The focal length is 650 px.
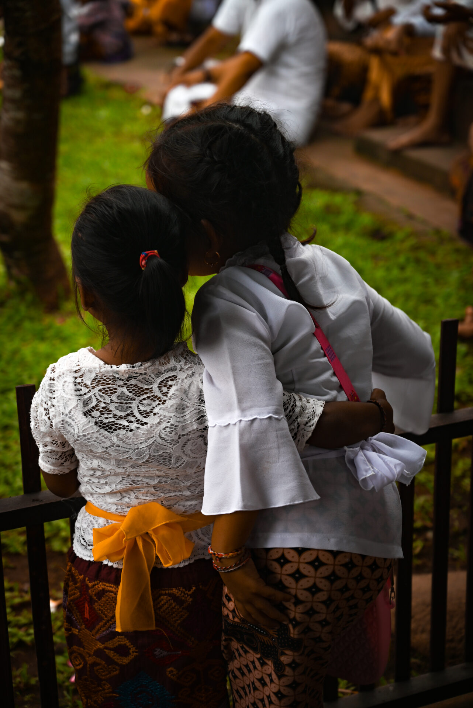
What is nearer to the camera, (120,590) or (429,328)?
(120,590)

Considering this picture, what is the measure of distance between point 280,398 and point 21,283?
3.21 metres

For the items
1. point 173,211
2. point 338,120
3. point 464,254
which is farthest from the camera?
point 338,120

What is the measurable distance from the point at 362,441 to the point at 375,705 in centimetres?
96

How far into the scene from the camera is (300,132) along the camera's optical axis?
5.61m

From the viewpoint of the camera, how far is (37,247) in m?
3.83

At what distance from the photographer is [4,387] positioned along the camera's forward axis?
11.1 ft

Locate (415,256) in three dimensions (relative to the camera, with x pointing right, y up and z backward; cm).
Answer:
(122, 67, -445)

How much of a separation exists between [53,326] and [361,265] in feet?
6.56

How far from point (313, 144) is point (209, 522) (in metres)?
5.75

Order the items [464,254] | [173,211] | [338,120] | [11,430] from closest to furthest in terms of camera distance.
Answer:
[173,211] < [11,430] < [464,254] < [338,120]

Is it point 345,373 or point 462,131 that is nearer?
point 345,373

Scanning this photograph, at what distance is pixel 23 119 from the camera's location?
3.38 metres

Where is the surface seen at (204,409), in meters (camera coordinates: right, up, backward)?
(-0.06, -0.10, -1.22)

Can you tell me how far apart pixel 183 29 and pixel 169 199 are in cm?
1199

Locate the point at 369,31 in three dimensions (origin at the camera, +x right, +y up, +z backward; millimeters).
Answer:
(1441, 3500, -7090)

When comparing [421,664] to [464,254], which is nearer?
[421,664]

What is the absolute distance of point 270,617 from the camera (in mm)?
1218

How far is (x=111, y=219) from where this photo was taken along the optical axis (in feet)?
3.65

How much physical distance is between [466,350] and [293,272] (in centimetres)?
258

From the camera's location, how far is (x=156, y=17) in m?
11.8

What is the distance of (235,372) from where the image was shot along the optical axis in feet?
3.71

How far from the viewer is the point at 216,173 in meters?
1.14
